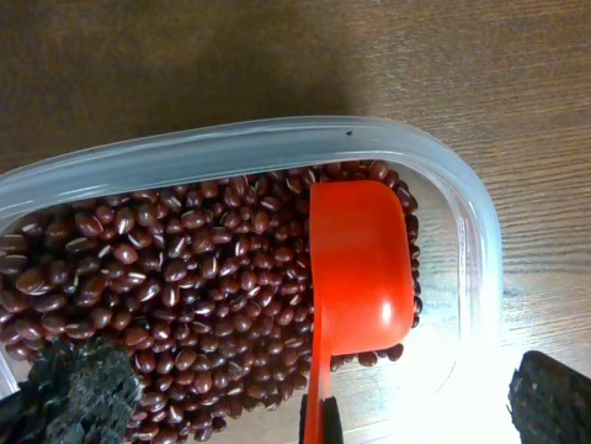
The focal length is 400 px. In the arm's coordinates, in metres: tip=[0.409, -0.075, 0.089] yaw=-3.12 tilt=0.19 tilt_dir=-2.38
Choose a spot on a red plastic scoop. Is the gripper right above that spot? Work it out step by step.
Red plastic scoop: pixel (360, 254)
Spot straight below the gripper: (307, 275)
Offset right in the picture ≈ 0.014 m
Offset up in the picture ≈ 0.017 m
Picture right, in the arm's axes = (cos(yaw), sin(yaw)) = (cos(-3.12), sin(-3.12)) = (-1.000, -0.022)
Picture up, in the arm's axes = (-sin(yaw), cos(yaw)) = (0.022, -1.000)
Move = offset right × picture right + offset up × picture up = 0.014 × (-1.000, -0.022) + 0.017 × (0.022, -1.000) = (-0.014, -0.017) m
New position = tip + move = (0.409, -0.075) + (-0.014, -0.017) = (0.395, -0.092) m
Distance to move = √((-0.014)² + (-0.017)²) = 0.022 m
Lined up (within 0.02 m)? 0.022 ≥ 0.02, so no
